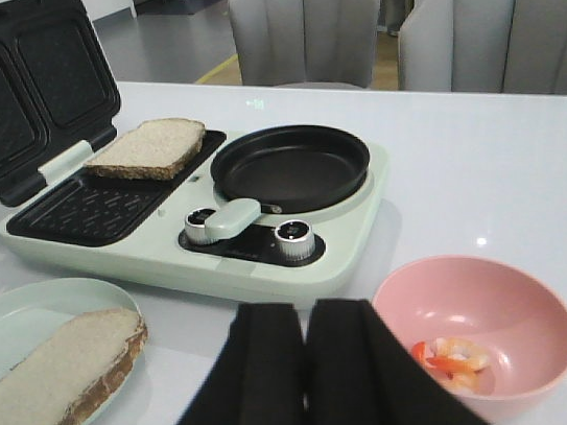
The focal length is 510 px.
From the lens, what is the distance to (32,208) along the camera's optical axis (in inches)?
21.16

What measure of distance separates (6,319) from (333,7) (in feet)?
4.81

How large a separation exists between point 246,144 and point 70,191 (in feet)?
0.65

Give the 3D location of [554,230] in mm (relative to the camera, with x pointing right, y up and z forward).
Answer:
(273, -18, 516)

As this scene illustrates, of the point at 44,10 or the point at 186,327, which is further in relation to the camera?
the point at 44,10

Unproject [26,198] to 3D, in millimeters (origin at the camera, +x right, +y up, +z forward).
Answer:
(-270, 15, 550)

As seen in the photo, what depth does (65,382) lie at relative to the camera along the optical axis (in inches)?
14.19

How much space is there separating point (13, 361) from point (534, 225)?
1.643 ft

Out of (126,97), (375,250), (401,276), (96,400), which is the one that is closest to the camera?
(96,400)

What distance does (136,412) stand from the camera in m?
0.39

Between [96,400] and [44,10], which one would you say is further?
[44,10]

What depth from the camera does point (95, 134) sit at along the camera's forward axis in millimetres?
641

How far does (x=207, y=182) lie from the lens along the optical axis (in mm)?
544

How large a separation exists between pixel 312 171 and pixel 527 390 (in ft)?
0.96

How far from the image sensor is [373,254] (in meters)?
0.51

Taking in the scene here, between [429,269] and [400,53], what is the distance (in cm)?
90.6

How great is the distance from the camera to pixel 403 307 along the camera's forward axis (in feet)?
1.30

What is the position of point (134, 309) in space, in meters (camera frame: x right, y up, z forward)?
(-0.129, -0.084, 0.450)

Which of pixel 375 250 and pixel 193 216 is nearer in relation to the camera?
pixel 193 216

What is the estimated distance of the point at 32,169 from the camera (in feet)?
1.84

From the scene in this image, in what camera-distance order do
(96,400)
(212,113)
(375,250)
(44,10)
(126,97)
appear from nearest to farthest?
1. (96,400)
2. (375,250)
3. (44,10)
4. (212,113)
5. (126,97)

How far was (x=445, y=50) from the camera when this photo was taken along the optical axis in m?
1.21

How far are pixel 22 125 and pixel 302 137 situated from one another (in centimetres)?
30.1
